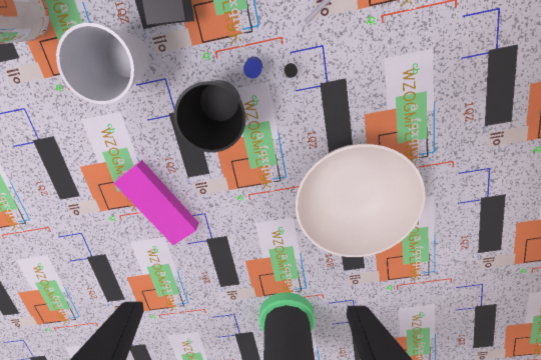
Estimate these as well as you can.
[request] How far forward of the tool tip is the cup near (100, 61), along the tool axis?
[reply] approx. 0.354 m
[request] How much should the end effector move right or left, up or down, and forward or back to get to the cylinder near (252, 67)?
[reply] right by 0.004 m; up by 0.042 m; forward by 0.330 m
[request] To reach the cap, how far do I go left or right, up or down, forward or back?
[reply] right by 0.049 m; up by 0.036 m; forward by 0.350 m
[request] Give me the in-plane correction for aiming the gripper at the cube near (167, 11).
[reply] left by 0.086 m; up by 0.099 m
[request] the move, not forward, that aims the claw at the hex key?
[reply] right by 0.075 m; up by 0.100 m
